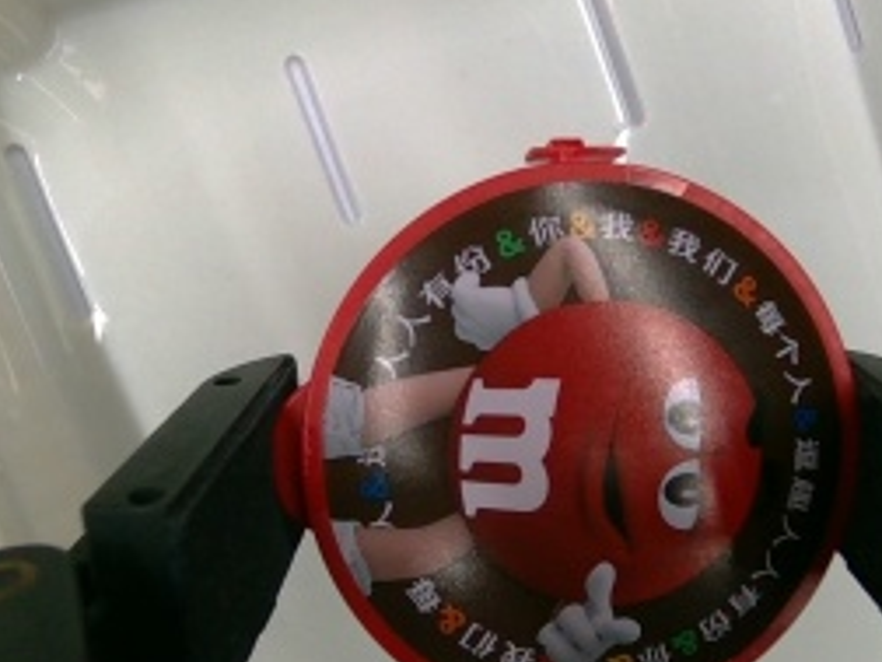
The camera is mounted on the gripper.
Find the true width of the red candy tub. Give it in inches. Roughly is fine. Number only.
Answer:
2
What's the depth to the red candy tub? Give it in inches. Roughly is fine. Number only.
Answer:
3
